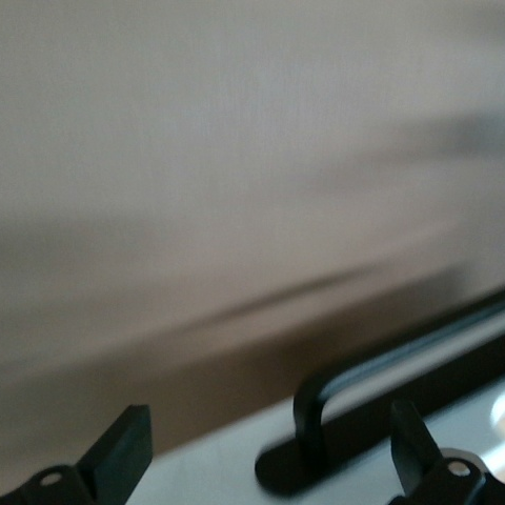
Compared with the jaws, the handle is off to the right.
In the gripper's camera frame, the direction toward the handle is up.
